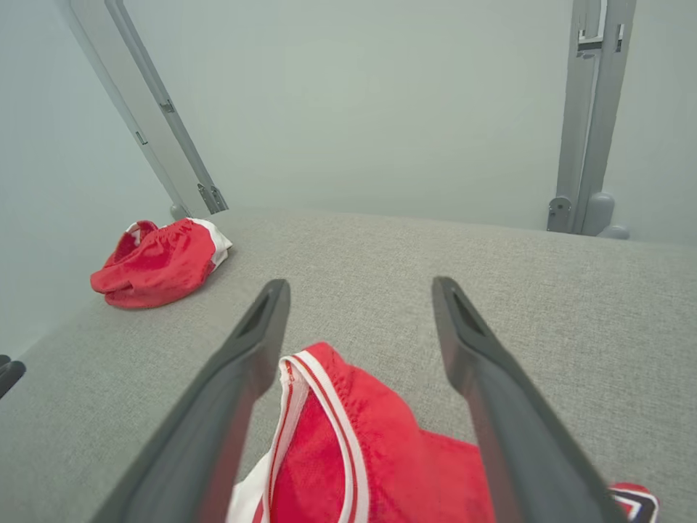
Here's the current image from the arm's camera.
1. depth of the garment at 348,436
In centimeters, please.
approx. 20.7 cm
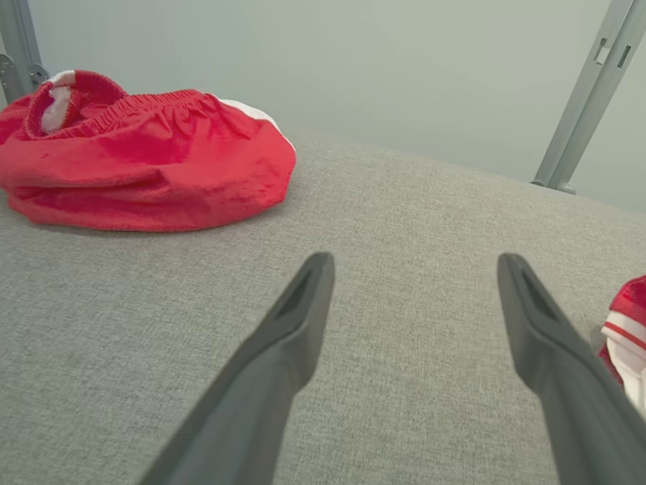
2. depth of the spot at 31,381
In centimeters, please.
approx. 20.9 cm
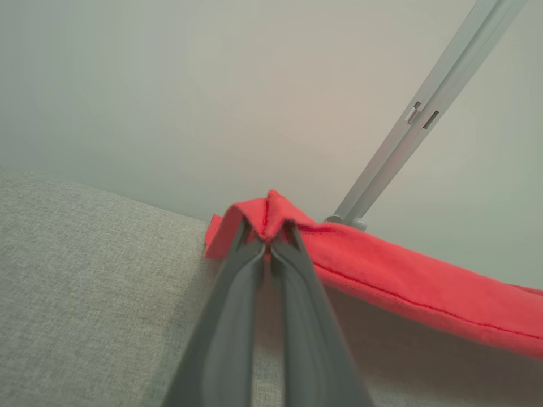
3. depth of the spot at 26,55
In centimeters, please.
approx. 40.4 cm
